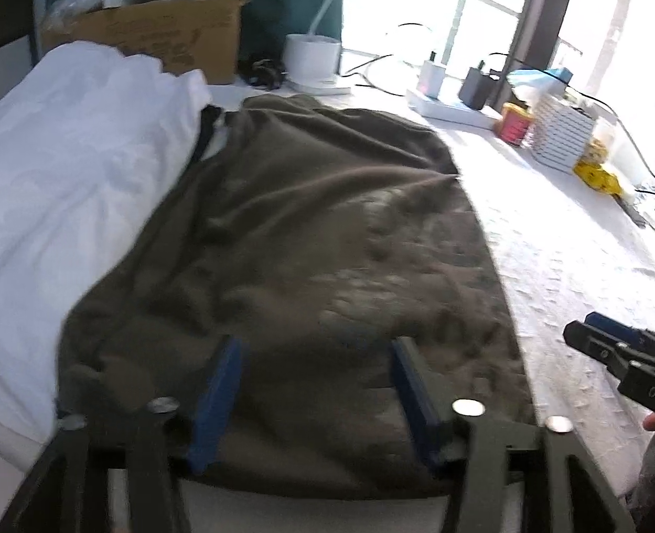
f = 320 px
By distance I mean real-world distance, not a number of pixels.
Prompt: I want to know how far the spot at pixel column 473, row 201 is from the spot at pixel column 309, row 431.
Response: Roughly 27.0cm

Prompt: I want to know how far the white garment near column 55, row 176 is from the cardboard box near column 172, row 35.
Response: Roughly 23.9cm

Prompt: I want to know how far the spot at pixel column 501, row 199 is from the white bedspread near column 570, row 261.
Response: Roughly 10.4cm

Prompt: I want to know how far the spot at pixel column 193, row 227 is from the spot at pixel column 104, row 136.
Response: Roughly 13.4cm

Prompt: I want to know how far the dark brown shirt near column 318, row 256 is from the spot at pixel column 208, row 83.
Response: Roughly 33.3cm

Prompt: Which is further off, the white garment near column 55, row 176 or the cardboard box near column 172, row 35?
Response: The cardboard box

